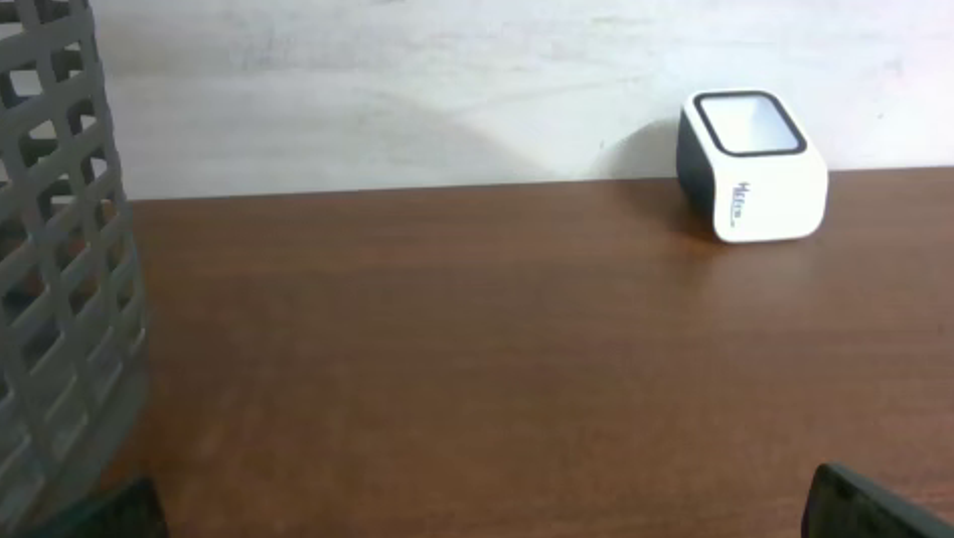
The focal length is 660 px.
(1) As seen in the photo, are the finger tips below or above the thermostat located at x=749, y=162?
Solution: Below
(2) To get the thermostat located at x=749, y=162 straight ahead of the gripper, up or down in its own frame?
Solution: Down
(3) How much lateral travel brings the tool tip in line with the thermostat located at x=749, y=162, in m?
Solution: 0.194 meters right
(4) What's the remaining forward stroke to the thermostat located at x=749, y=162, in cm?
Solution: Approximately 40.0 centimeters
